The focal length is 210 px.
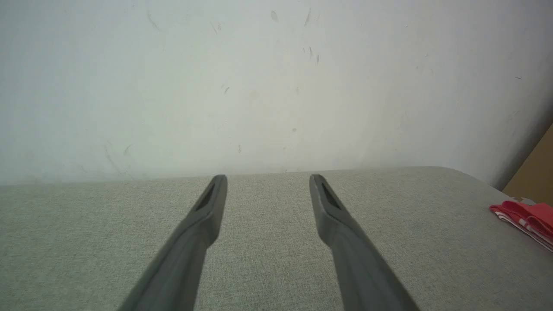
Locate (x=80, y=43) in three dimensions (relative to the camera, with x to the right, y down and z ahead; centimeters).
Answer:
(-31.2, -17.4, 32.7)

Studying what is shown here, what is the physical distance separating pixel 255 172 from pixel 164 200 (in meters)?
0.263

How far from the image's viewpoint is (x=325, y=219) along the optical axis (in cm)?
7.6

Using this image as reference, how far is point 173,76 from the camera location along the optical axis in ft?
1.255

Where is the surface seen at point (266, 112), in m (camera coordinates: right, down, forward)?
(-0.017, -0.082, 0.460)

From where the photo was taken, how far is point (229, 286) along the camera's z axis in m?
0.183

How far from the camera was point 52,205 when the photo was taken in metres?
0.261

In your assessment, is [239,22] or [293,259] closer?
[293,259]

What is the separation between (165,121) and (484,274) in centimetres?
52.7

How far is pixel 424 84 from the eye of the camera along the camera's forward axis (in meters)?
0.517

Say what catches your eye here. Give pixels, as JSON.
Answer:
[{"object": "garment", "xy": [524, 218]}]

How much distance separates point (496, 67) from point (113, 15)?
886 mm

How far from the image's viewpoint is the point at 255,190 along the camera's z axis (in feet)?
1.069

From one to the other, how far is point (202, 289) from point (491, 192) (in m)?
0.528

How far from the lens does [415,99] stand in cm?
53.4

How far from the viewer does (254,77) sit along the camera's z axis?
417 mm

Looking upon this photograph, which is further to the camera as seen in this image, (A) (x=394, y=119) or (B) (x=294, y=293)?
(A) (x=394, y=119)

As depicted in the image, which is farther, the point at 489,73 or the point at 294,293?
the point at 489,73
